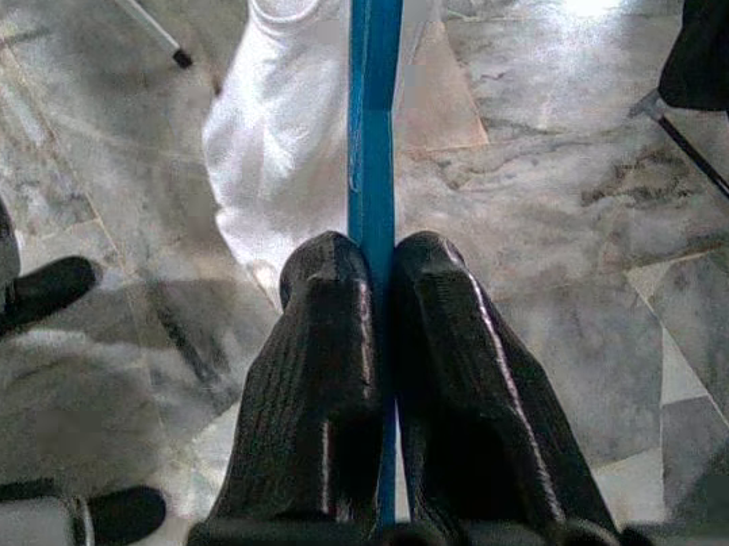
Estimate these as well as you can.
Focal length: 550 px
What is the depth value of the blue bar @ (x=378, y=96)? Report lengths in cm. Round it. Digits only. 9
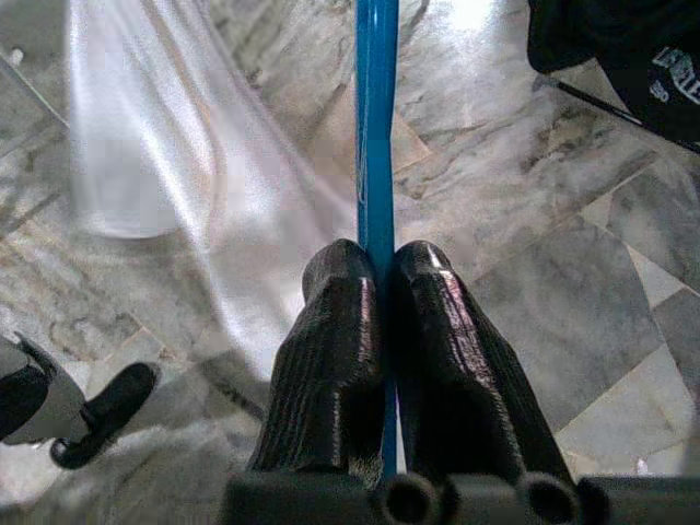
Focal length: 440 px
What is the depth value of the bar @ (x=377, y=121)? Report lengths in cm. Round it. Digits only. 9
